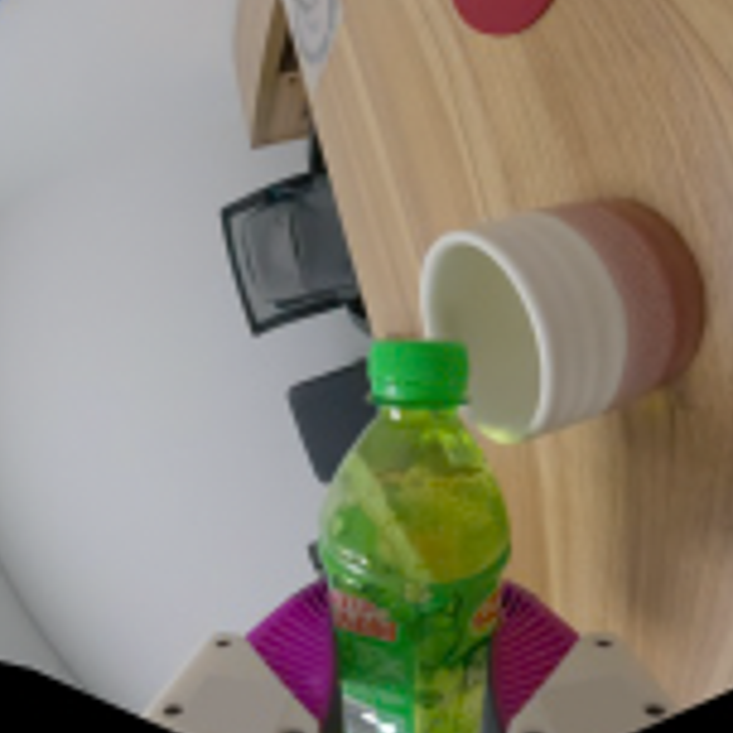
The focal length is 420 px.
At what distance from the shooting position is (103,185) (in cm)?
131.5

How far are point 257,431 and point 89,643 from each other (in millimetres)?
1496

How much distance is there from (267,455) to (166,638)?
106.7 cm

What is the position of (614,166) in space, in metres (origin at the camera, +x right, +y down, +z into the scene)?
(0.097, -0.085, 0.134)

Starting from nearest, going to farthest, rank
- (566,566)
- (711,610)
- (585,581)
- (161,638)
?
(711,610) < (585,581) < (566,566) < (161,638)

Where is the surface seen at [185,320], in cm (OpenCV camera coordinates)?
(-67.2, -18.0, 145.8)

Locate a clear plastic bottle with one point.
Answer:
[412, 547]

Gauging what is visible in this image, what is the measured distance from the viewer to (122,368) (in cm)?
140.5

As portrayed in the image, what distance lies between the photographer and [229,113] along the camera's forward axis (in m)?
1.412

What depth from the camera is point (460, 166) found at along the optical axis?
23.9 centimetres

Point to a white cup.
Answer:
(542, 315)

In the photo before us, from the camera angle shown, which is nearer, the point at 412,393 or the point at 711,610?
the point at 412,393

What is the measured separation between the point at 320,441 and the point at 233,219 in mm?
768

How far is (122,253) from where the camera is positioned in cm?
137.0

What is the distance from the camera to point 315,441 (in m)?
1.392

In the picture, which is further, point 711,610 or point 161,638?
point 161,638

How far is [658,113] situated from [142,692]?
8.476 feet

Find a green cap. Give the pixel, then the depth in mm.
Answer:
(412, 373), 104 mm

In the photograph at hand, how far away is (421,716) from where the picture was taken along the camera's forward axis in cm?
8.9

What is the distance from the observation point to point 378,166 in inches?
13.89

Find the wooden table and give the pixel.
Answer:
(711, 113)
